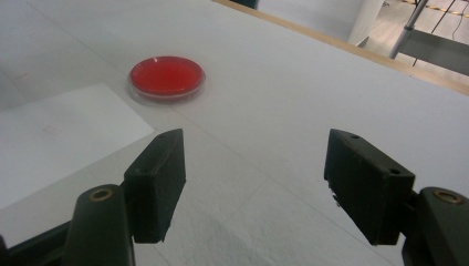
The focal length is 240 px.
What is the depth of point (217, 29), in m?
0.402
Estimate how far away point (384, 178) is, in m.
0.068
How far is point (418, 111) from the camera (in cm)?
28.2
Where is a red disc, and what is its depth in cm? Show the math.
Pixel: (166, 77)
Edge pixels: (131, 77), (202, 77)
Span in pixels = 202 - 131 = 71 px
Actual span ≈ 7.3 cm
Distance from the camera = focal length × actual span / span in pixels = 240 × 7.3 / 71 = 24.7 cm
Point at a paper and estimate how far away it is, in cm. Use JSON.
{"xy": [62, 131], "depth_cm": 19.9}
